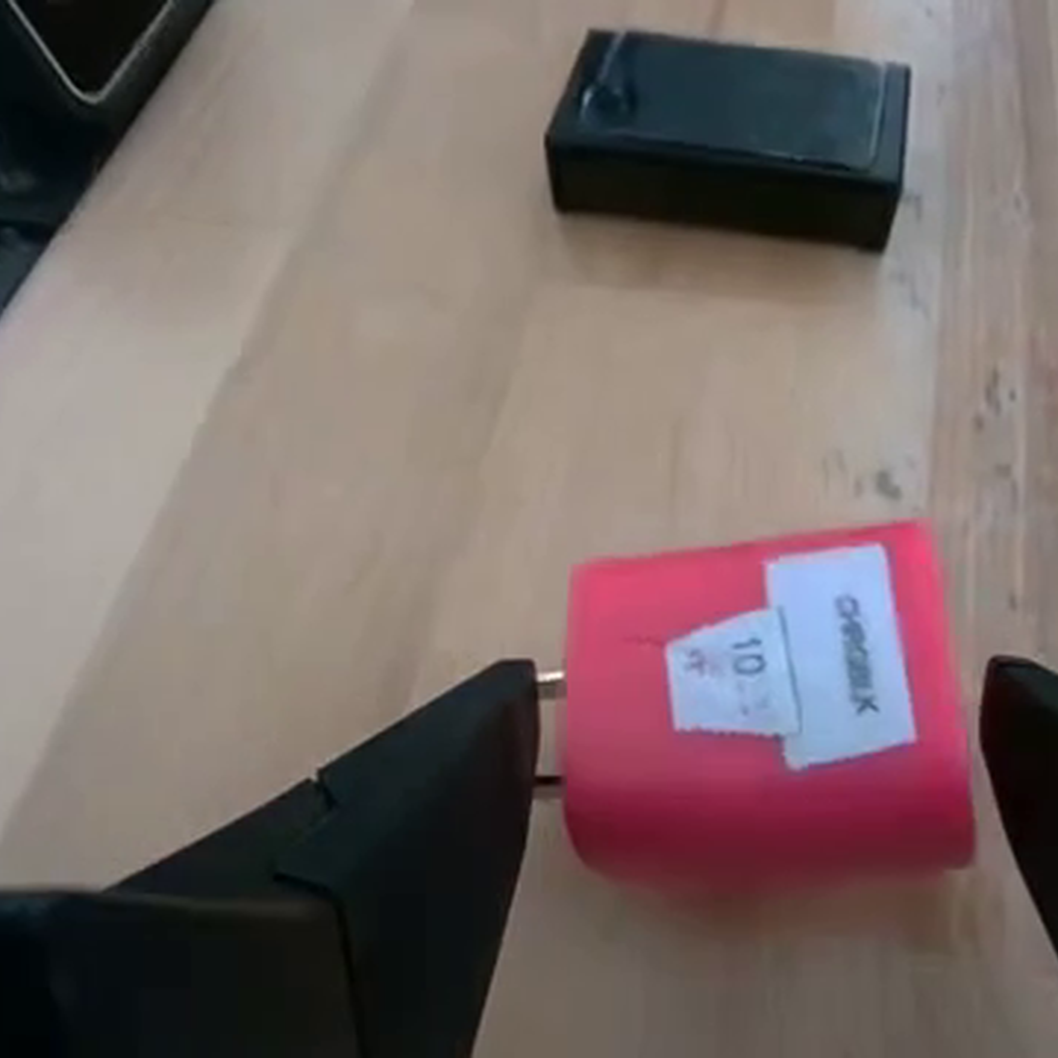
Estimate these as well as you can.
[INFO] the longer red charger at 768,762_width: 3.9 centimetres
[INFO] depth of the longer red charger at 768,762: 9.1 centimetres
